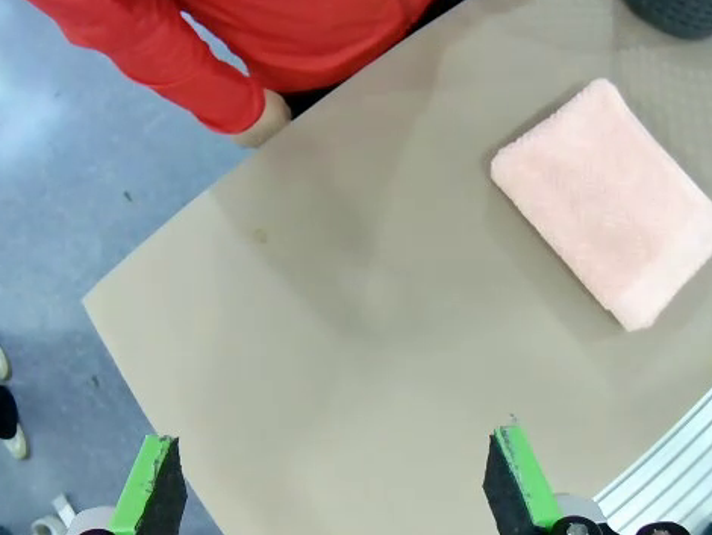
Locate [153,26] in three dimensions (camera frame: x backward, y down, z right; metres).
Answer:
(-0.493, -0.245, -0.201)

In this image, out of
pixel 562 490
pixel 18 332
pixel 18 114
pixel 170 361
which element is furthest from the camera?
pixel 18 114

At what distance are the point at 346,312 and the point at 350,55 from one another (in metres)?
0.341

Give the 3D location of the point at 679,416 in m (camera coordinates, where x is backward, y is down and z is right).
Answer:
(-0.564, 0.173, 0.389)

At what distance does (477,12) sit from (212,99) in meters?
0.391

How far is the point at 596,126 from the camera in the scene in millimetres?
588

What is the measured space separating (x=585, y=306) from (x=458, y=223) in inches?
7.17

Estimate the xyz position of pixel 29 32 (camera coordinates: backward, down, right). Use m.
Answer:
(-2.020, -1.080, -1.457)

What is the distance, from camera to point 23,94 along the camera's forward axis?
6.351 ft

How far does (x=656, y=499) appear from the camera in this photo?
2.199 feet

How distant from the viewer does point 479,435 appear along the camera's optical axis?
599 millimetres

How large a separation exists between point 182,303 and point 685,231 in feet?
2.035

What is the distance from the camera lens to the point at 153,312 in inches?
27.03

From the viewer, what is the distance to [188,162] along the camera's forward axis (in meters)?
1.728

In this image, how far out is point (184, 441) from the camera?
0.645 m

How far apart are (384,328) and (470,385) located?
0.397 ft

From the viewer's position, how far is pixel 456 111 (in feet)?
2.241

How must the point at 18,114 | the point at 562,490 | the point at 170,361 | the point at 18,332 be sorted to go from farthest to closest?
the point at 18,114 > the point at 18,332 > the point at 170,361 > the point at 562,490

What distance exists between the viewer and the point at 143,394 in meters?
0.665

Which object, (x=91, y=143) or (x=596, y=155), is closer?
(x=596, y=155)

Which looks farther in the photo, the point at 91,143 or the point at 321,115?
the point at 91,143

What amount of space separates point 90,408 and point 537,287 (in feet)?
5.047

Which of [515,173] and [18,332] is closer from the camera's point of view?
[515,173]
